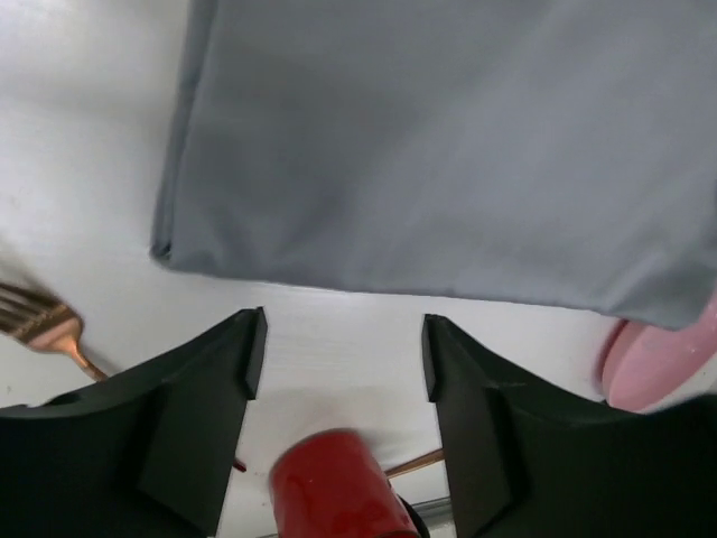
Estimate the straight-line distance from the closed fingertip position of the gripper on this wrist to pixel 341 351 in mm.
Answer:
142

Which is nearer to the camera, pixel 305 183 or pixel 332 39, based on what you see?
pixel 332 39

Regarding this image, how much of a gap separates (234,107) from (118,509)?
0.157 meters

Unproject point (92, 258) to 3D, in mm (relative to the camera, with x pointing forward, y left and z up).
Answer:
(192, 117, 6)

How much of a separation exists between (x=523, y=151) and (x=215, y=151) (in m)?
0.175

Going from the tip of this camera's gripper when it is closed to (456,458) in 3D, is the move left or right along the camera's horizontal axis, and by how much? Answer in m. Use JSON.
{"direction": "right", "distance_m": 0.030}

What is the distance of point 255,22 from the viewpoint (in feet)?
0.560

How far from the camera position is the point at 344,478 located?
292 mm

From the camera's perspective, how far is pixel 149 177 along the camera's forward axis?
7.27 inches

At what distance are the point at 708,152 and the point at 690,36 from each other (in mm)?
112

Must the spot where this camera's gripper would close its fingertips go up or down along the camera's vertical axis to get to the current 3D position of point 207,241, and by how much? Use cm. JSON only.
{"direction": "up", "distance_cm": 3.1}

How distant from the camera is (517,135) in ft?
0.825

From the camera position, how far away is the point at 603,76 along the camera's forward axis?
255 mm

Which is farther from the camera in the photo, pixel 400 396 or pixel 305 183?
pixel 400 396

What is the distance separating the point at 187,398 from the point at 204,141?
0.127 m

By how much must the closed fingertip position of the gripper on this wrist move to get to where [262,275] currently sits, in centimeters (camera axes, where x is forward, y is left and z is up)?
(7.6, 4.3, 1.6)

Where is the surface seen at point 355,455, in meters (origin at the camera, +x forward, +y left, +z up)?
(0.313, 0.002, -0.130)

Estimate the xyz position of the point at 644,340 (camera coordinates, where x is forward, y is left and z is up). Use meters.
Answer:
(0.477, -0.313, -0.073)

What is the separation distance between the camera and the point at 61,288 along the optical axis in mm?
193

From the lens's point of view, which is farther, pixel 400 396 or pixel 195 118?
pixel 400 396

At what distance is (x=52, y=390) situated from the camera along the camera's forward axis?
0.216 m

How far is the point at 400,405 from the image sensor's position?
349 mm

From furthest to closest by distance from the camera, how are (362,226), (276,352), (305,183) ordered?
(276,352)
(362,226)
(305,183)

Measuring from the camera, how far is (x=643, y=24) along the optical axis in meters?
0.247

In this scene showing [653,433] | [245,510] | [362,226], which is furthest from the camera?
[245,510]

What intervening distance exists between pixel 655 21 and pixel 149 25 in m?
0.269

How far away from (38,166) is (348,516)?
24.5cm
